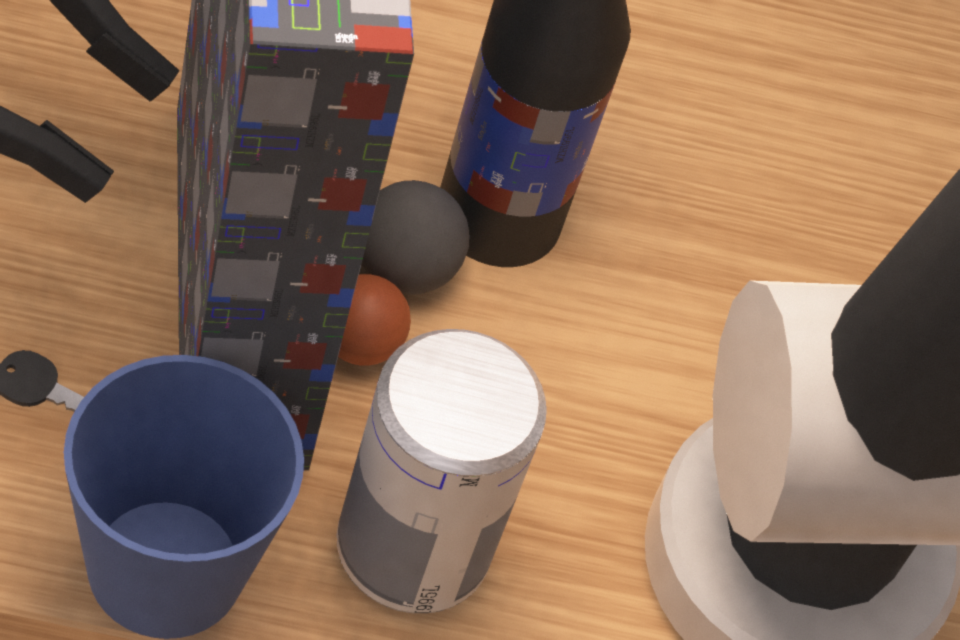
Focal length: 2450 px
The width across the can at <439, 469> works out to 6cm.
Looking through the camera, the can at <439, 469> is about 92cm away.
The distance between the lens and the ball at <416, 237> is 107cm.
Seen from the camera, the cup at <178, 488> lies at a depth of 101cm.
